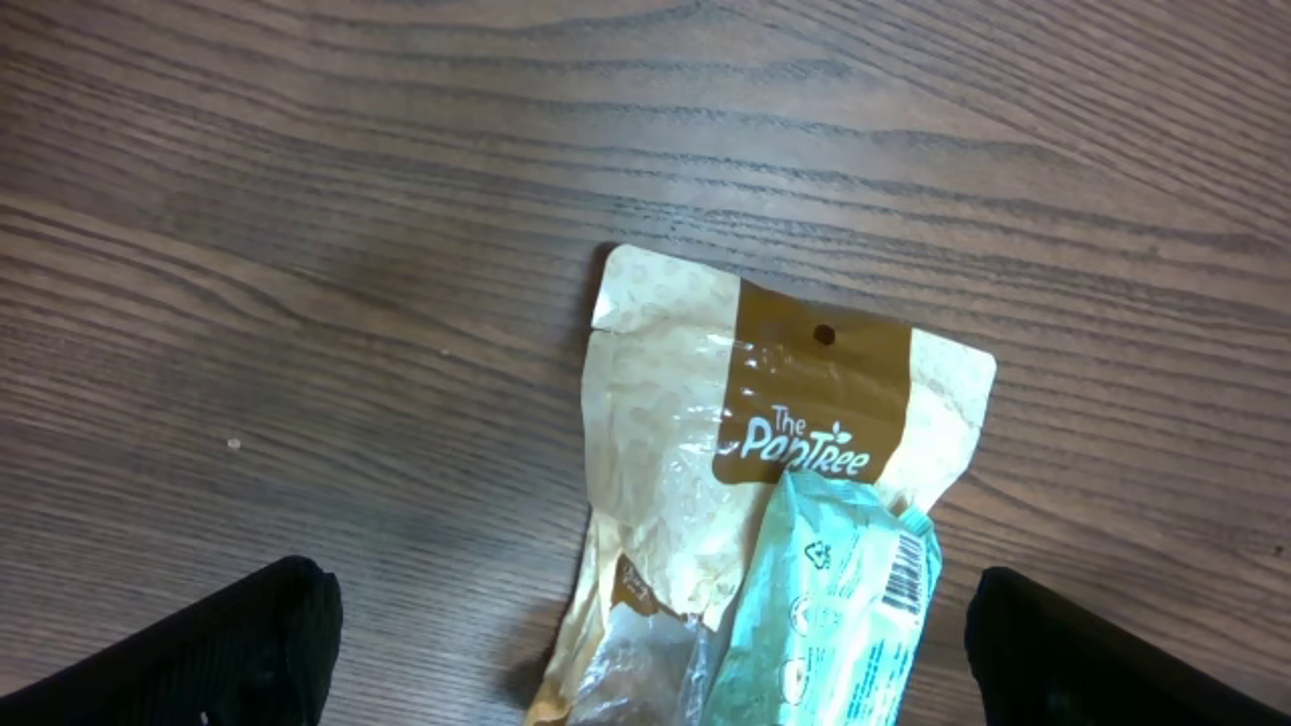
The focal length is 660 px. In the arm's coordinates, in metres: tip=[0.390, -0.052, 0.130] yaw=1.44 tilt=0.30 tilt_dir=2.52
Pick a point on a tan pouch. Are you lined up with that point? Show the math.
Tan pouch: pixel (751, 382)
Going straight down, the gripper lands at: (593, 408)
Gap right in the picture ~ 0.048 m
Gap up in the picture ~ 0.008 m
Picture right, in the arm's axes = (cos(yaw), sin(yaw)) = (cos(1.44), sin(1.44)) = (0.130, 0.991)
Picture up, in the arm's axes = (-sin(yaw), cos(yaw)) = (-0.991, 0.130)
Move = gap right * picture right + gap up * picture up = 0.048 * (0.130, 0.991) + 0.008 * (-0.991, 0.130) = (-0.002, 0.049) m
New position = tip + move = (0.390, -0.052) + (-0.002, 0.049) = (0.388, -0.003) m
Distance to move = sqrt((-0.002)**2 + 0.049**2) = 0.049 m
Lined up (within 0.02 m)? 0.049 >= 0.02, so no
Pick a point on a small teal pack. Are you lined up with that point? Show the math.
Small teal pack: pixel (836, 595)
Going straight down, the gripper lands at: (593, 408)
Gap right in the picture ~ 0.073 m
Gap up in the picture ~ -0.056 m
Picture right, in the arm's axes = (cos(yaw), sin(yaw)) = (cos(1.44), sin(1.44)) = (0.130, 0.991)
Picture up, in the arm's axes = (-sin(yaw), cos(yaw)) = (-0.991, 0.130)
Move = gap right * picture right + gap up * picture up = 0.073 * (0.130, 0.991) + (-0.056) * (-0.991, 0.130) = (0.065, 0.065) m
New position = tip + move = (0.390, -0.052) + (0.065, 0.065) = (0.455, 0.013) m
Distance to move = sqrt(0.065**2 + 0.065**2) = 0.092 m
Lined up (within 0.02 m)? 0.092 >= 0.02, so no
